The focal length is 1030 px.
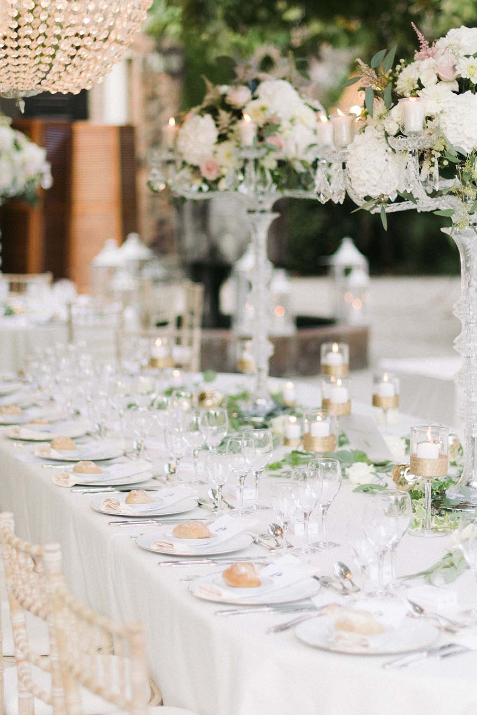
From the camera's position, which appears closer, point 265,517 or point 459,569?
point 459,569

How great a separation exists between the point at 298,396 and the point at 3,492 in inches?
55.7

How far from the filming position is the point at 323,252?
2091 centimetres

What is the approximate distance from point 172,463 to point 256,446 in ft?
1.45

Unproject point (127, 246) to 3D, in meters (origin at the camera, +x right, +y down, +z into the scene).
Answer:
(-1.16, -1.16, 10.69)

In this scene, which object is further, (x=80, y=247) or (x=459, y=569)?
(x=80, y=247)

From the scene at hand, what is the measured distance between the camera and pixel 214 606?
1989 millimetres

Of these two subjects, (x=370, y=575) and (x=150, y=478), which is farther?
(x=150, y=478)

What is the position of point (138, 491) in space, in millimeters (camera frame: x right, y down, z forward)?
(-263, 353, 2702)

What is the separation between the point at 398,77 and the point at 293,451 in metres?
1.18

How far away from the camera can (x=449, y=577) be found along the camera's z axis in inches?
83.2

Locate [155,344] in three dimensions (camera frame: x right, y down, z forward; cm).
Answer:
(-37, -6, 461)

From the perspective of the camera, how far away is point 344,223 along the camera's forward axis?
2113 centimetres

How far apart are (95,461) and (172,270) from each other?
9137 mm

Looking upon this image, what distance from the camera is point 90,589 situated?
2.61 metres

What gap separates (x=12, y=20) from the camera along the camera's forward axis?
3.27 meters

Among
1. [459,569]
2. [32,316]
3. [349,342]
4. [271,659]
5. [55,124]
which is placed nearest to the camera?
[271,659]

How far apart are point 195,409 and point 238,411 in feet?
1.24

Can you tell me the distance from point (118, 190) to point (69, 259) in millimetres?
962

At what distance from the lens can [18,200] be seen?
11065 millimetres

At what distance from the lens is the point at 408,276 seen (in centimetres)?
2186

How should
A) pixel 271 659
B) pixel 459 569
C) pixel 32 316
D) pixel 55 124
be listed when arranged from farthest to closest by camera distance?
pixel 55 124, pixel 32 316, pixel 459 569, pixel 271 659

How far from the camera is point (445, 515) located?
2502mm
